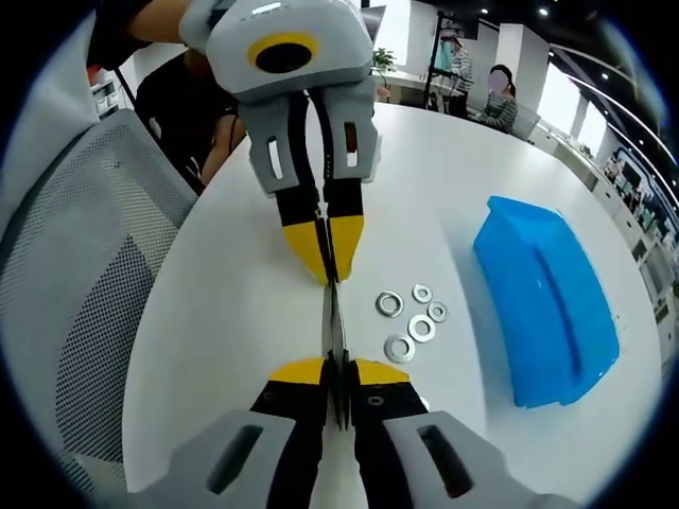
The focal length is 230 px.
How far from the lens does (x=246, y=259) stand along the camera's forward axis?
0.554ft

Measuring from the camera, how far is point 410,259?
6.88 inches

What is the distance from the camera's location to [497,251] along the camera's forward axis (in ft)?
0.488

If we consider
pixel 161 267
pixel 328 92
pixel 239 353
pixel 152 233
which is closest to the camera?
pixel 328 92

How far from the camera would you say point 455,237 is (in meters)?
0.193

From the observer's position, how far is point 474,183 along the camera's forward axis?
0.863 ft

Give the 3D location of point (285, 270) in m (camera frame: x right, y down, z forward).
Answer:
(-0.041, 0.009, 0.163)

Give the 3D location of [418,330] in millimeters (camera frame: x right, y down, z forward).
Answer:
(51, 48, 137)

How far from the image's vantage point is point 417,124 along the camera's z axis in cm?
41.4

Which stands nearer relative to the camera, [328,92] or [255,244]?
[328,92]

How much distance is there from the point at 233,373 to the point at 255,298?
0.181 ft

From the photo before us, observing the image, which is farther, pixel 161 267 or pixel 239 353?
pixel 161 267

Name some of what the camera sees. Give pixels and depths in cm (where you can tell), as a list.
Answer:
- mesh chair (97,266)
- blue container (546,302)
- tweezers (331,319): 14.1 cm

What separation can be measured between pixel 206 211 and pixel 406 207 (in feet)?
0.694

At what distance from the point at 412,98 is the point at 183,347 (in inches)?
110.67

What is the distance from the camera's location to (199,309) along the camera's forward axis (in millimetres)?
138

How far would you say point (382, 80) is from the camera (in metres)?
1.515

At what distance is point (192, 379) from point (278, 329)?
0.071m
